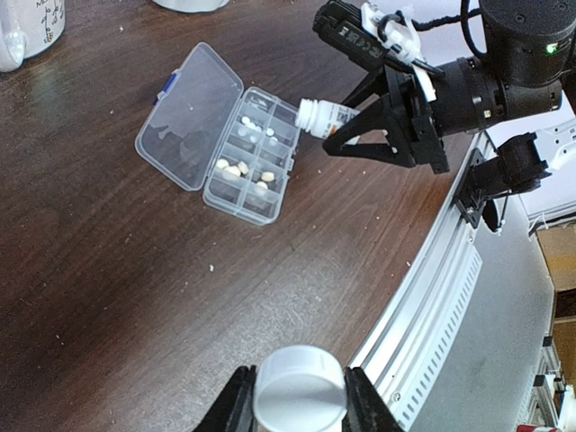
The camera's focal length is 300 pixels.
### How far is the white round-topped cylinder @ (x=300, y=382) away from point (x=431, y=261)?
My estimate is 33.8 cm.

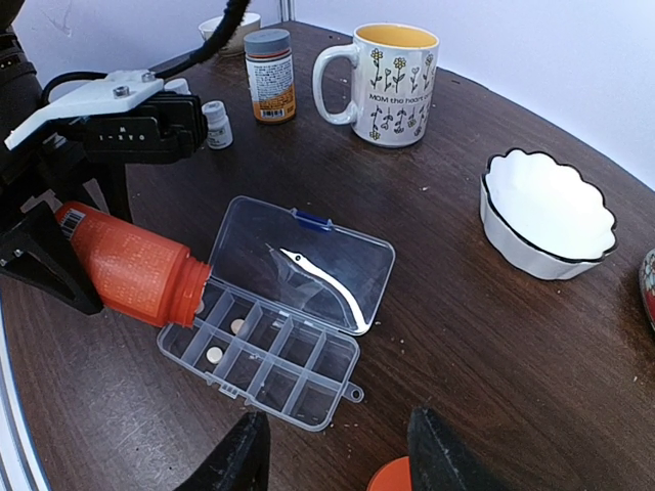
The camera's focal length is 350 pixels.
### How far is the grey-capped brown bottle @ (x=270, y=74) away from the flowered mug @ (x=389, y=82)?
My estimate is 13.5 cm.

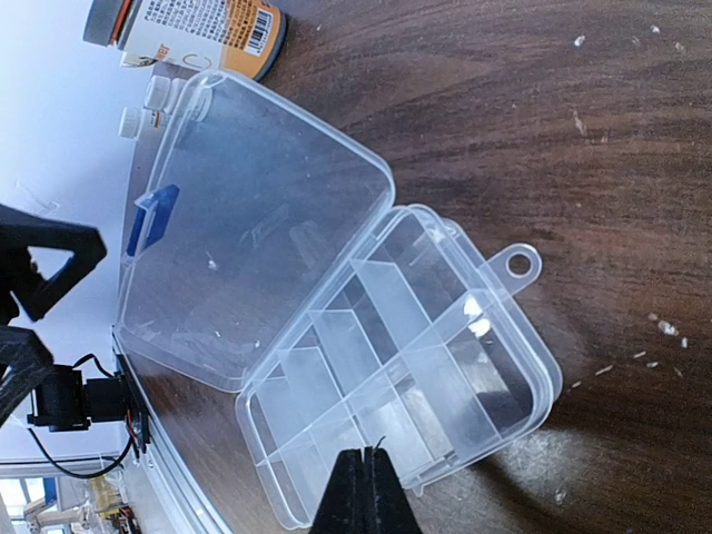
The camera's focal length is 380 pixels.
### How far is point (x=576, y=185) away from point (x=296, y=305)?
My estimate is 10.5 cm.

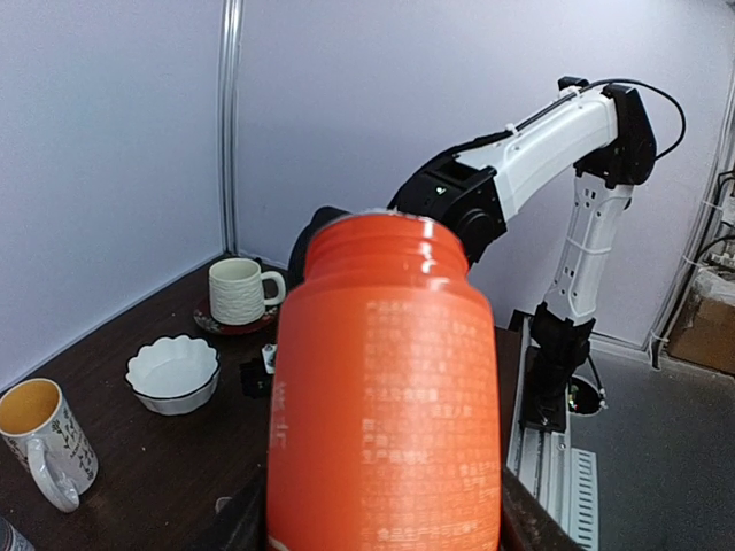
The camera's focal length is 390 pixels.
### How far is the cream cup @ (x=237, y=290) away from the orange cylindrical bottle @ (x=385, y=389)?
My estimate is 58.4 cm.

